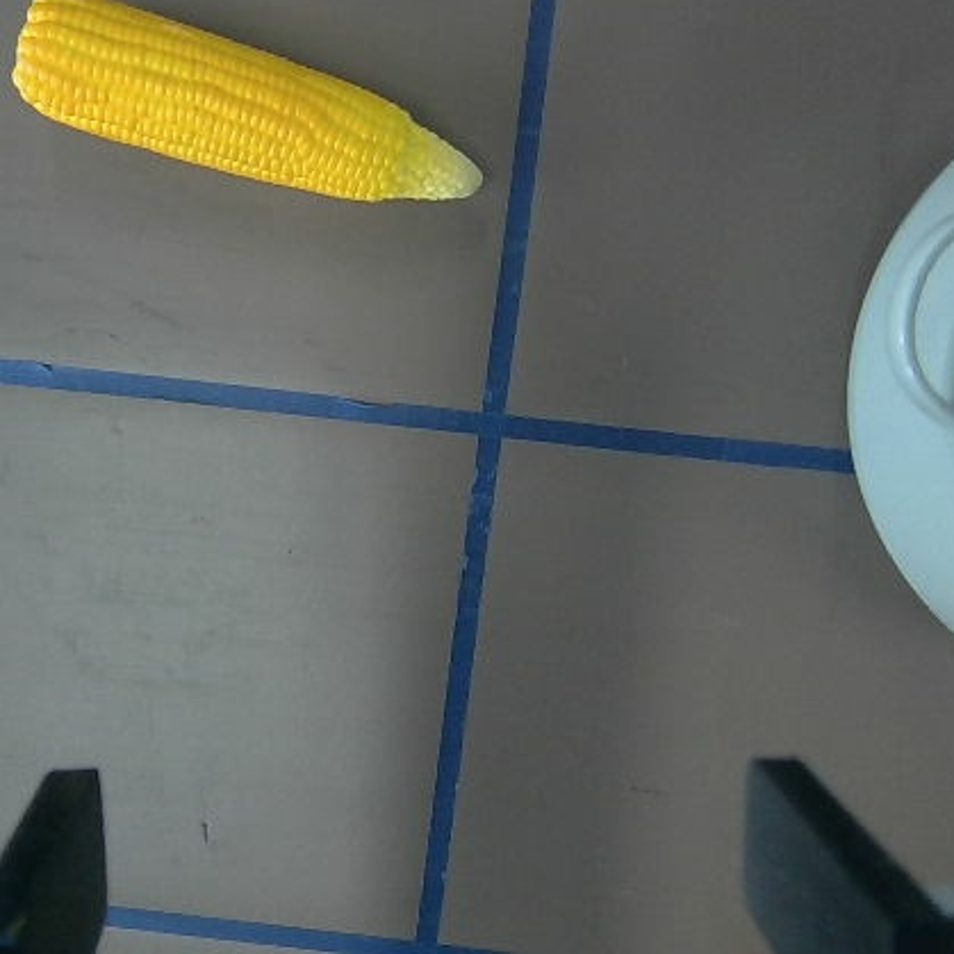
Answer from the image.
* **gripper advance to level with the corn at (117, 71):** 242 mm
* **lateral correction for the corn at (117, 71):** left
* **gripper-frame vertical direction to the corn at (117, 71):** up
